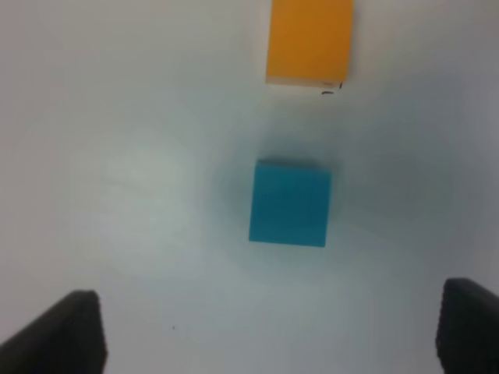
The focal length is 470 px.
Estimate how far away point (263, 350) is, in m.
0.287
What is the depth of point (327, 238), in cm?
28.0
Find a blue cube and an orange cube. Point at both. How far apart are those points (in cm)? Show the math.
Blue cube: pixel (290, 202), depth ≈ 24.0 cm
Orange cube: pixel (309, 40), depth ≈ 22.8 cm
Offset across the image ≈ 8.0 cm
Depth offset = 24.0 − 22.8 = 1.2 cm
Distance = √(offset across the image² + depth offset²) = √(8.0² + 1.2²) = 8.1 cm
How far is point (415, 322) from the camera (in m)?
0.283
